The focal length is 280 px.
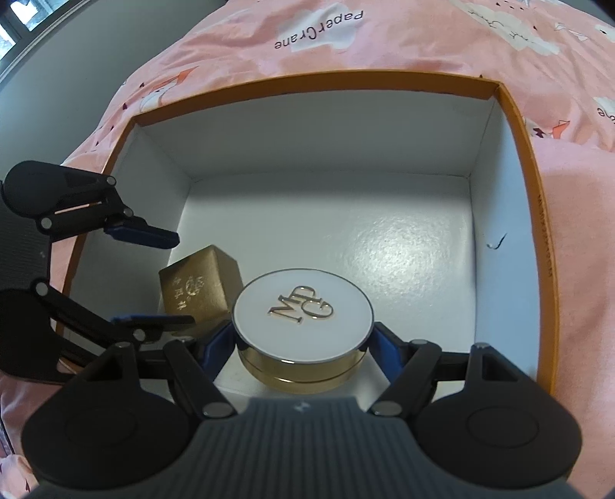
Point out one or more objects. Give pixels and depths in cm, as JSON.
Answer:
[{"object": "orange-rimmed box", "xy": [526, 214], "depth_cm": 11.5}, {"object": "round tin", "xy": [303, 326], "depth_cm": 12.6}, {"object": "cube", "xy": [198, 286], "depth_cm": 20.6}]

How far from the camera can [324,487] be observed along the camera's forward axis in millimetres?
35

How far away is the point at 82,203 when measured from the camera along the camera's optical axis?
5.53 inches

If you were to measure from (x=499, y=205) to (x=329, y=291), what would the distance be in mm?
125

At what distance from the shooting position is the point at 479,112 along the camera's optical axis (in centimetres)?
15.0

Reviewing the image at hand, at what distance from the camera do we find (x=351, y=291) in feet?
0.462

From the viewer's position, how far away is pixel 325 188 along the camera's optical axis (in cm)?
26.0

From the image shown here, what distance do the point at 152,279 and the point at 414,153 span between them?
26.8 cm

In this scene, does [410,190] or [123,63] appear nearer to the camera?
[410,190]

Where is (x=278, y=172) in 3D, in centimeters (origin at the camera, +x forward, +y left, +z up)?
(27.7, 2.5, 8.5)

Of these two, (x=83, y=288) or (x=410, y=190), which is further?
(x=410, y=190)

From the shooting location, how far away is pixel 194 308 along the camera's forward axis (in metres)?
0.201

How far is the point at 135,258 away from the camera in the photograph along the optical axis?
0.783 feet

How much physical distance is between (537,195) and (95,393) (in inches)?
7.24

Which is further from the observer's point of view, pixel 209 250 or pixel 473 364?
pixel 209 250

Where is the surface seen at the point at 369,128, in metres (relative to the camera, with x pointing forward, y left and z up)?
(0.196, -0.048, 0.096)

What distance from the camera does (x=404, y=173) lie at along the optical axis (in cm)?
24.2

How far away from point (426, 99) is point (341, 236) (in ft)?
0.432
